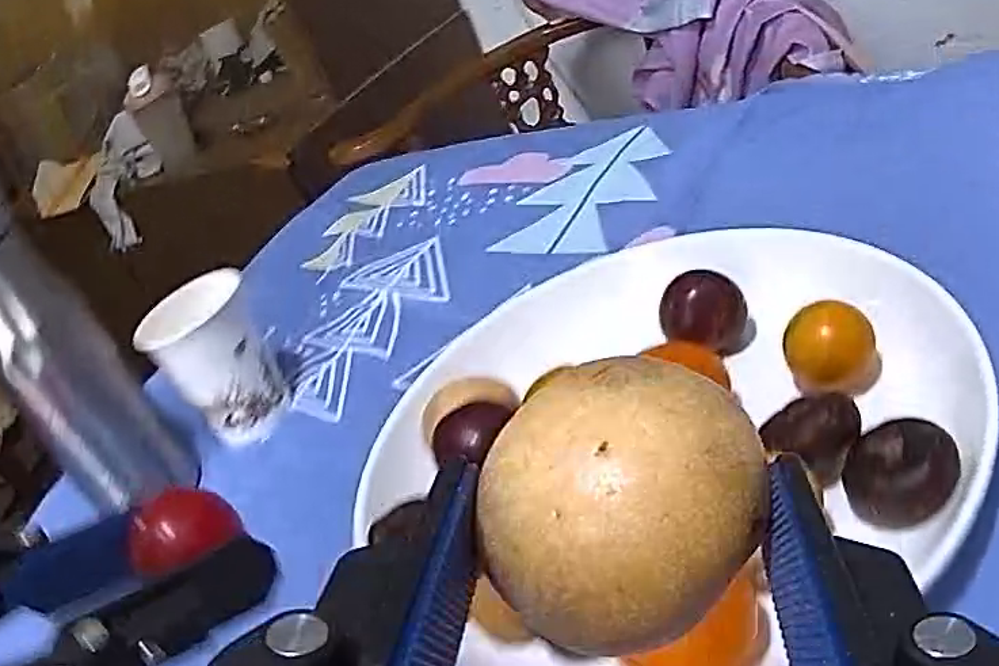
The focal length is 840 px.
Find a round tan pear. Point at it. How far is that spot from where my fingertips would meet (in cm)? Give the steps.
Where the fingertips would meet: at (631, 497), depth ≈ 12.9 cm
Round tan pear: at (620, 517), depth ≈ 10.3 cm
Ahead = object depth − fingertip depth = 10.3 − 12.9 = -2.6 cm
Right of the fingertips ≈ -0.2 cm
Down from the fingertips ≈ -0.5 cm
Straight-line distance = √(ahead² + right² + down²) = √((-2.6)² + (-0.2)² + (-0.5)²) = 2.7 cm
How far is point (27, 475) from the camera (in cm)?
141.9
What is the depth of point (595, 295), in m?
0.42
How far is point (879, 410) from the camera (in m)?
0.32
